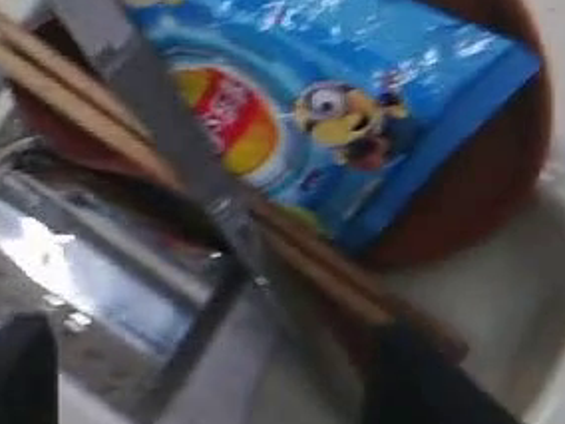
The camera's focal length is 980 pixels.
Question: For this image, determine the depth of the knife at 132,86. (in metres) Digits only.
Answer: 0.281

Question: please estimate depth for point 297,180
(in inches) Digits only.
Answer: 12.0

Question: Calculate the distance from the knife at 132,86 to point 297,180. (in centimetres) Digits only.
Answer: 6.0

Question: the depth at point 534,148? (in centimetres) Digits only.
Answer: 28.7

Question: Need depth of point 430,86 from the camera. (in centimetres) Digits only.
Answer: 27.4

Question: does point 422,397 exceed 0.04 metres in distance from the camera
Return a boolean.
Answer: true

